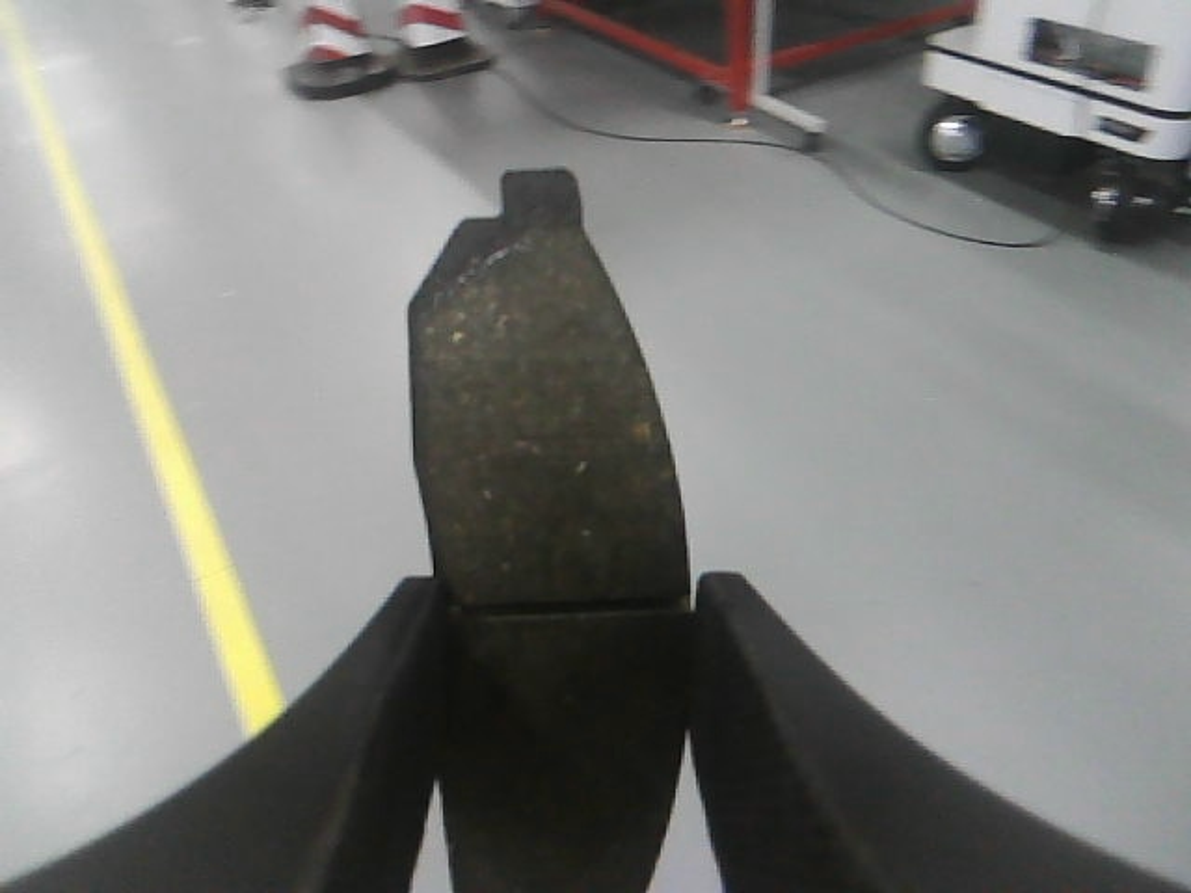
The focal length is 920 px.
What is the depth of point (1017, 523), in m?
1.485
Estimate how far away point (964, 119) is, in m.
2.418
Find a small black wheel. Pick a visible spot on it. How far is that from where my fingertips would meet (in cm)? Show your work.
Where the fingertips would meet: pixel (574, 640), depth ~ 12.0 cm
Small black wheel: pixel (953, 138), depth ~ 244.2 cm
Ahead = object depth - fingertip depth = 244.2 - 12.0 = 232.2 cm
Right of the fingertips ~ 100.4 cm
Down from the fingertips ~ -75.1 cm
Straight-line distance = sqrt(ahead**2 + right**2 + down**2) = sqrt(232.2**2 + 100.4**2 + (-75.1)**2) = 263.9 cm
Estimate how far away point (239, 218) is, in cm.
253.1
